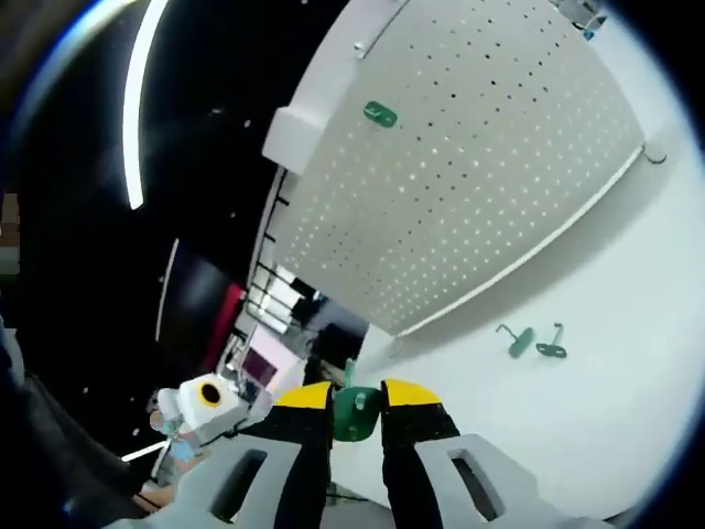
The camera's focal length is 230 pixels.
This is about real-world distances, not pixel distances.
* **point-to-point distance the point at (373,303)–the point at (172,278):** 74.8 cm
* **the pegboard seen at (474,176) compared to the point at (413,374), nearer:** The pegboard seen at (474,176)
* **the point at (331,402) or the point at (328,322) farther away:** The point at (328,322)
* **how much farther the point at (373,303) is than the point at (360,420):** 41.8 cm
* **the point at (451,364) depth (from camera):** 34.9 cm
* **viewer distance to the point at (172,278):** 67.6 cm
* **dist the point at (413,374) to the pegboard seen at (474,176):** 36.9 cm
